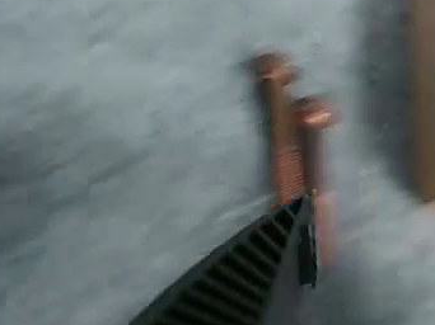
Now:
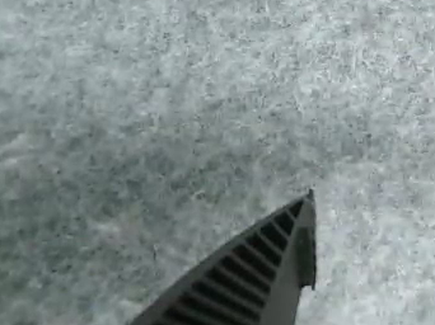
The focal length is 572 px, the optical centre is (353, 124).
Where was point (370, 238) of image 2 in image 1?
out of view
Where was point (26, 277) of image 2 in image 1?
out of view
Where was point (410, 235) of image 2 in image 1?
out of view
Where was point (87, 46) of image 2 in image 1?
out of view
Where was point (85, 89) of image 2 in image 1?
out of view
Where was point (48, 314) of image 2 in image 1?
out of view
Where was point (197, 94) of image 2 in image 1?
out of view
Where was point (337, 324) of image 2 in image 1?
out of view
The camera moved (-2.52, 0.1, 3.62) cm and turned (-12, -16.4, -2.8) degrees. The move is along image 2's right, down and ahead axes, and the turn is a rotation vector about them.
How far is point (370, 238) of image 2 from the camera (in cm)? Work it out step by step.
Match in image 1: out of view, so can't triangulate
Estimated depth ≈ 17.0 cm
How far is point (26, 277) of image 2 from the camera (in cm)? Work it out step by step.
Match in image 1: out of view, so can't triangulate
Estimated depth ≈ 14.3 cm
